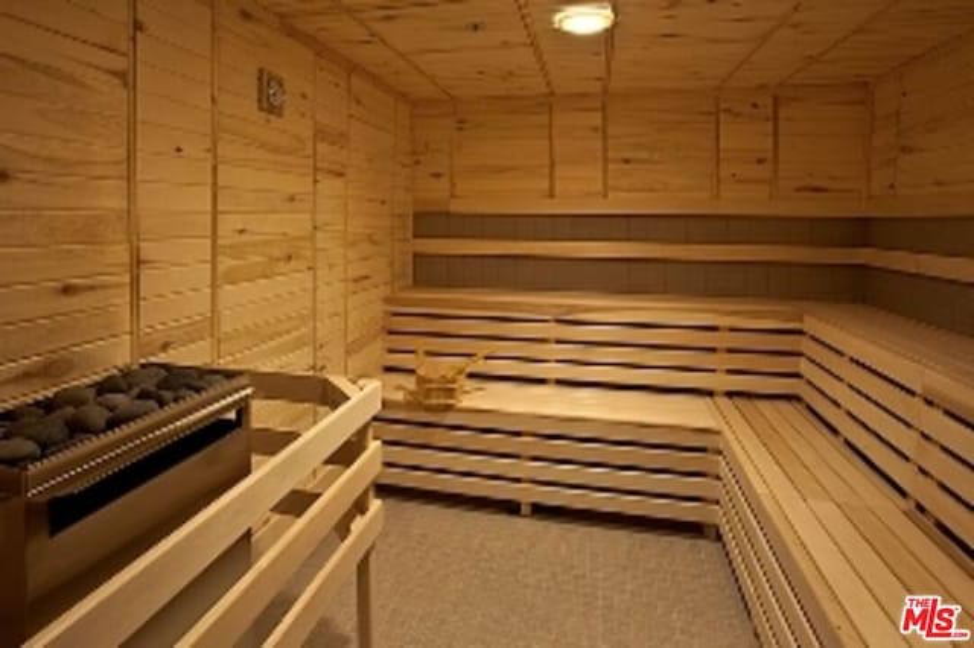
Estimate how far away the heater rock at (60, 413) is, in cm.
169.5
